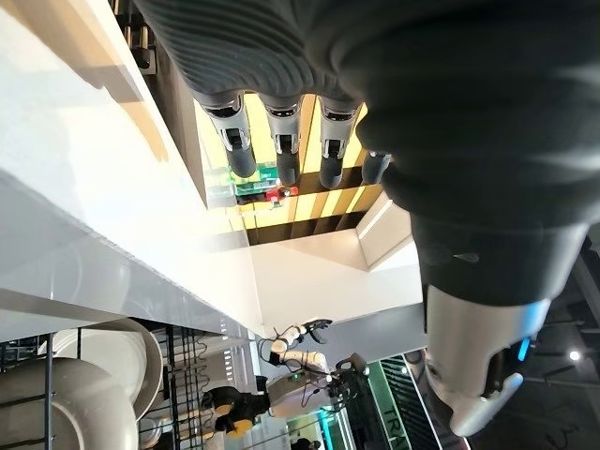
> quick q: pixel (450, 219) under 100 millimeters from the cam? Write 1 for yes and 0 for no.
1
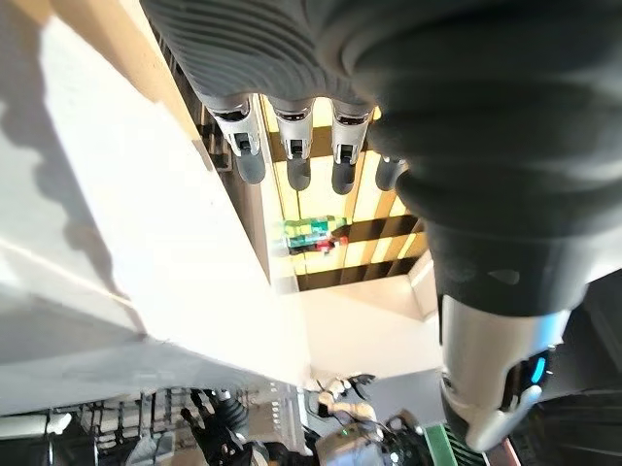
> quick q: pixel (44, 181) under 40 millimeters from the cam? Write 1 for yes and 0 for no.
0
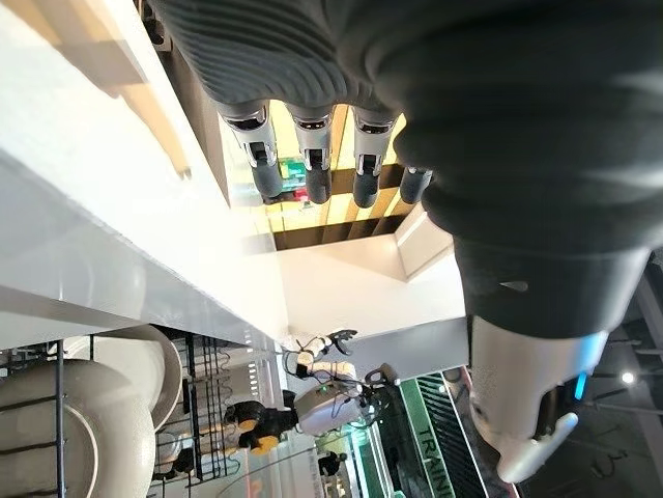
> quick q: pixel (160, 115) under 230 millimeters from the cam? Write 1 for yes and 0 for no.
1
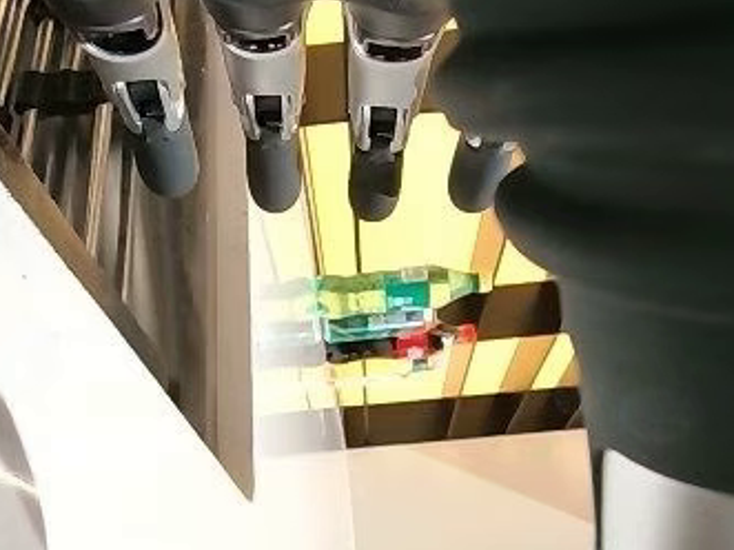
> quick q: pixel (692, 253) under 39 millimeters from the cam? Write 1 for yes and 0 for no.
0
